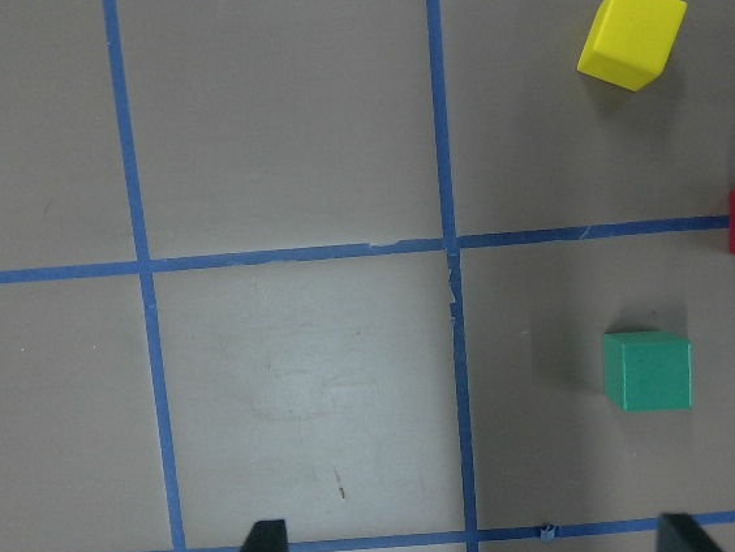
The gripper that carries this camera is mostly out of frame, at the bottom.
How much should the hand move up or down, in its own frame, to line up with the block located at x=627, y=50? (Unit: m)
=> up 0.203
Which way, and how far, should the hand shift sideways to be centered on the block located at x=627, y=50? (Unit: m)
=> right 0.122
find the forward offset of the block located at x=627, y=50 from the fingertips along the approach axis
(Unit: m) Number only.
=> 0.264
